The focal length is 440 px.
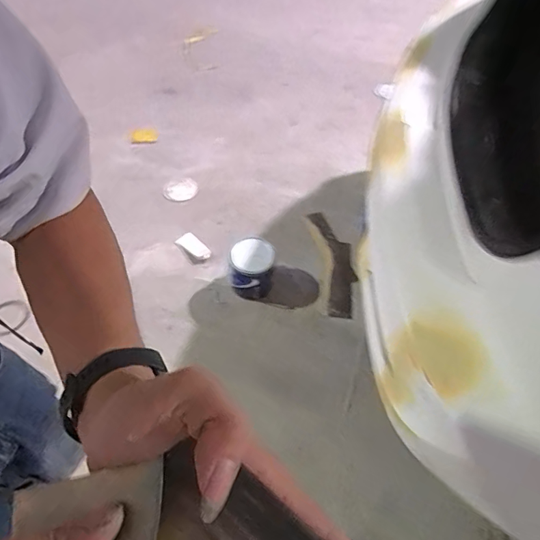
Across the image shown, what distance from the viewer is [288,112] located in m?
1.92

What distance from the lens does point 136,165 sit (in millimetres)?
1654

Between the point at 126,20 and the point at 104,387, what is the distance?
2.14m

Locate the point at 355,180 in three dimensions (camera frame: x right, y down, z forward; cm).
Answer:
(34.1, -35.4, 176.5)

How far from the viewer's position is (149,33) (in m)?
1.94

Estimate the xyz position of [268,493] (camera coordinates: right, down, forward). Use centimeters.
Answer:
(0.0, 10.3, 20.6)

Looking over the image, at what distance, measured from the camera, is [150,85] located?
5.893ft

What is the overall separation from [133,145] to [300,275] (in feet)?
2.63

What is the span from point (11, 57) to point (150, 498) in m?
0.28

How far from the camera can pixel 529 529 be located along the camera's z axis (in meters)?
0.75

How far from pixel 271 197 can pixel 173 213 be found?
1.208 feet

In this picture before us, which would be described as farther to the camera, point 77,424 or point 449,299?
point 449,299

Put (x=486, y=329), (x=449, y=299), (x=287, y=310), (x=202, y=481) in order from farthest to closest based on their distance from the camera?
(x=287, y=310) > (x=449, y=299) > (x=486, y=329) > (x=202, y=481)

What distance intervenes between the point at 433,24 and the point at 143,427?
191.8 centimetres

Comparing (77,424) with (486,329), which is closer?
(77,424)

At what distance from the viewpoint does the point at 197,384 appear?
0.20 m

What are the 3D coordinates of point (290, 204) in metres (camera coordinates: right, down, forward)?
(0.078, -0.247, 1.664)

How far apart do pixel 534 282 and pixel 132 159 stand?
1.43m

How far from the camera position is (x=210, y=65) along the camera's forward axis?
1919 millimetres

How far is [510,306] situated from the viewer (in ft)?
2.16

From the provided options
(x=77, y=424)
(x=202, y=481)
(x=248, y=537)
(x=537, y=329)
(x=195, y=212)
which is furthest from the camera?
(x=195, y=212)

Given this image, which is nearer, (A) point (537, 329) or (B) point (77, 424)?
(B) point (77, 424)

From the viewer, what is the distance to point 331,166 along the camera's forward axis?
5.823 feet
